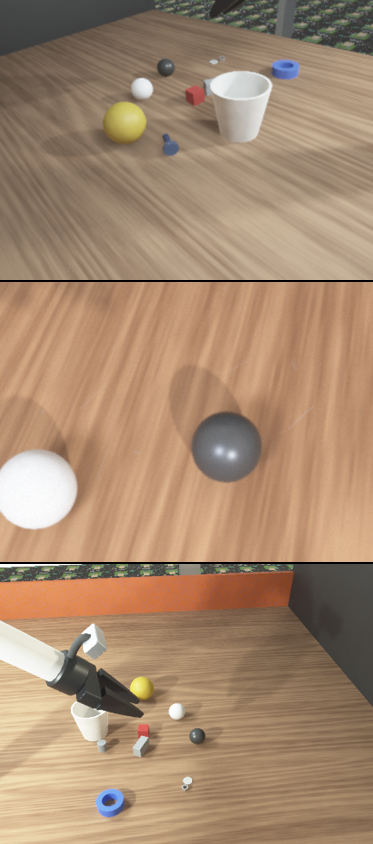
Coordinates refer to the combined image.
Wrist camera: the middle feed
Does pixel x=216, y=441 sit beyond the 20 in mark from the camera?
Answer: no
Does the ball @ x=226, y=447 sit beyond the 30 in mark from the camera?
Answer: no
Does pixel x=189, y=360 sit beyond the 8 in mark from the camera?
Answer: yes
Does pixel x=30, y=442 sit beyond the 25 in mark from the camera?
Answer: no
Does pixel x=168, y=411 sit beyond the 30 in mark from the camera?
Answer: no
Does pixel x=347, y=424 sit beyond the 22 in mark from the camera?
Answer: no
